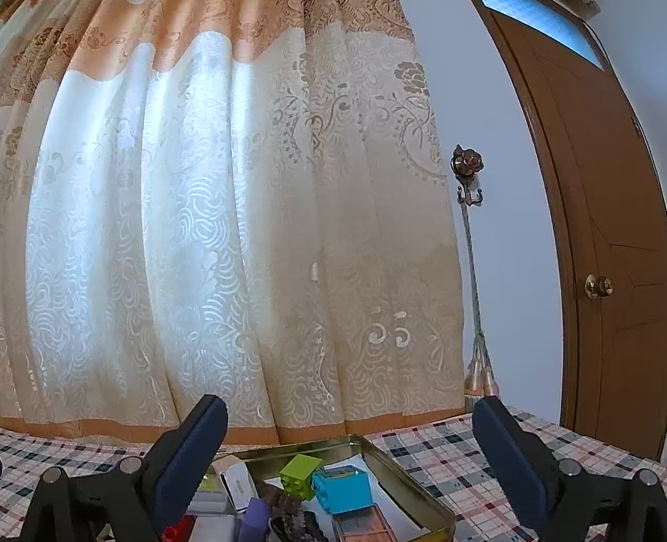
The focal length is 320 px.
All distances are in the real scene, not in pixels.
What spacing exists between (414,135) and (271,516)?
0.520m

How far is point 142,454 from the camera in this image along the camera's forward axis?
1.162 feet

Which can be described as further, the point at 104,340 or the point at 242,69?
the point at 242,69

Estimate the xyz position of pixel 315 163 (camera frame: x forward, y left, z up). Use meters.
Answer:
(0.451, 0.027, 0.158)

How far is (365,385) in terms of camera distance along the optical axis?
0.440 metres

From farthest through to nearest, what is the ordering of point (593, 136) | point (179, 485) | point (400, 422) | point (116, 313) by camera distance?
1. point (593, 136)
2. point (400, 422)
3. point (116, 313)
4. point (179, 485)

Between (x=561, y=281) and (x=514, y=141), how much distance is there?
0.348 meters

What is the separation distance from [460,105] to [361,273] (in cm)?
48.0

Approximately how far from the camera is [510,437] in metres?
0.071

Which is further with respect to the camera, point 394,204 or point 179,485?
point 394,204

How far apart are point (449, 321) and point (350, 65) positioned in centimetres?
45.3

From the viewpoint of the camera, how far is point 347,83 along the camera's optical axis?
448 mm

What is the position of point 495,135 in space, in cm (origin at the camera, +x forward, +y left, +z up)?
(61.4, -35.9, 31.8)

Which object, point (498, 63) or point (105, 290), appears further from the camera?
point (498, 63)

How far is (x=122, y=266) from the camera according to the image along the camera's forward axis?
38.9 cm

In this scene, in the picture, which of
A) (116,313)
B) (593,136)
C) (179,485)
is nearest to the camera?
(179,485)

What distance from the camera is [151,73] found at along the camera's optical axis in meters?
0.441

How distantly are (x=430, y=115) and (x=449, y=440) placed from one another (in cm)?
51.0

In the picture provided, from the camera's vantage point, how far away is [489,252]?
1.854 ft

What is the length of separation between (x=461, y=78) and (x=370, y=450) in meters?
0.783

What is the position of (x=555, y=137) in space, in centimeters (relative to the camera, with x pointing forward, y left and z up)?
(64.5, -57.4, 37.5)

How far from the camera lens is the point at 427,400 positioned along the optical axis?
45.8 cm

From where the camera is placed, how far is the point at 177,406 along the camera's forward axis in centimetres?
41.0
